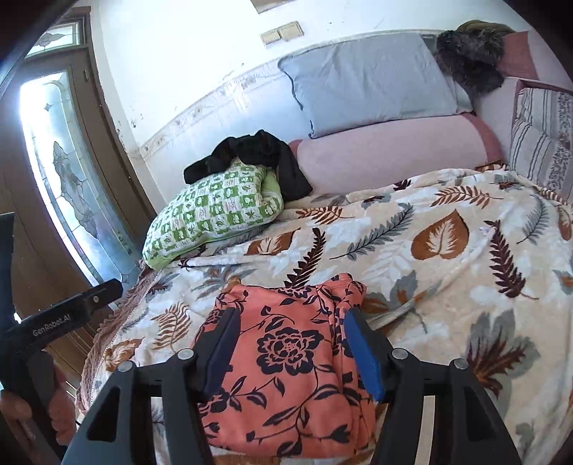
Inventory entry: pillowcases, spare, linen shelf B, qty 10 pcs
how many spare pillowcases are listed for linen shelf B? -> 10 pcs
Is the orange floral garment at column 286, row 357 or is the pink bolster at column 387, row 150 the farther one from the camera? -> The farther one is the pink bolster.
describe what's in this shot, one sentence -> A black gripper reaches toward an orange and black floral cloth item on a bed with a leaf-print cover, with several pillows behind it and a door with a glass panel to the left.
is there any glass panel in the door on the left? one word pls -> Yes
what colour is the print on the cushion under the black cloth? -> Green and white
